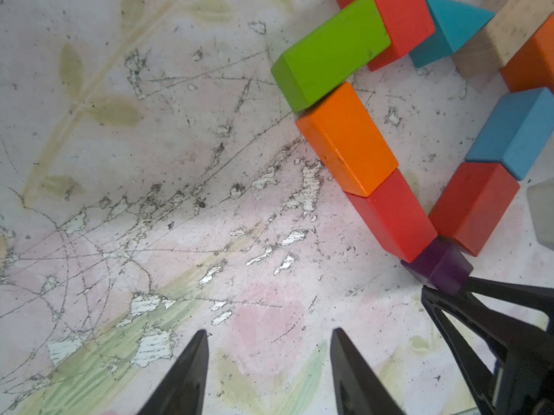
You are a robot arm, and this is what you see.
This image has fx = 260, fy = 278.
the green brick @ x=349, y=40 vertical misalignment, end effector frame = 0.098 metres up
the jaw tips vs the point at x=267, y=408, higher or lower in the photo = Higher
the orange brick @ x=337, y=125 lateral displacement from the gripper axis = 0.038 metres to the right
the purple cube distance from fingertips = 0.149 metres
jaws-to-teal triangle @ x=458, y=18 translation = 0.114 metres to the right, 0.110 metres up, 0.122 metres forward
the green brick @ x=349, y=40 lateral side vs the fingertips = Right
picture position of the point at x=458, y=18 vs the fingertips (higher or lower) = Higher
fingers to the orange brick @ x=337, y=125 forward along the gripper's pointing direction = 0.088 metres
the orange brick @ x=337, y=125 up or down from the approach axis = Up
